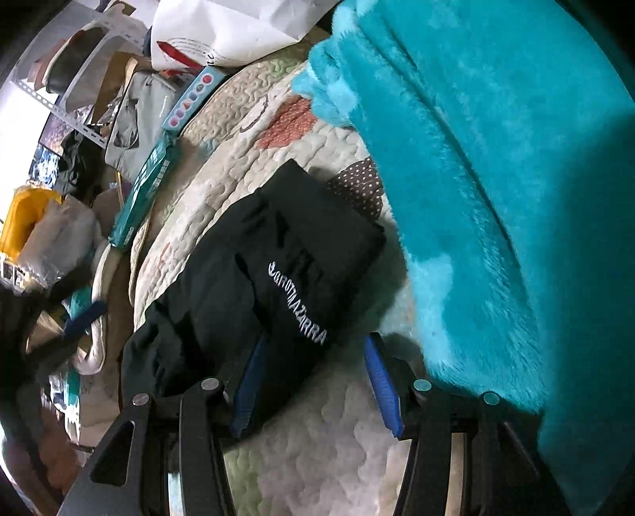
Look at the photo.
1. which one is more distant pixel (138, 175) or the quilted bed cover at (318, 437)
That's pixel (138, 175).
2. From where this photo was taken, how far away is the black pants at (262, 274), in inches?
About 6 inches.
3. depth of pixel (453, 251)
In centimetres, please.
I'd estimate 7 centimetres.
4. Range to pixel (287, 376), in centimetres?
14 centimetres from the camera.
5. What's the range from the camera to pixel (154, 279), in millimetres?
Looks like 346 millimetres.
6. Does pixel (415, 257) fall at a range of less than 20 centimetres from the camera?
yes
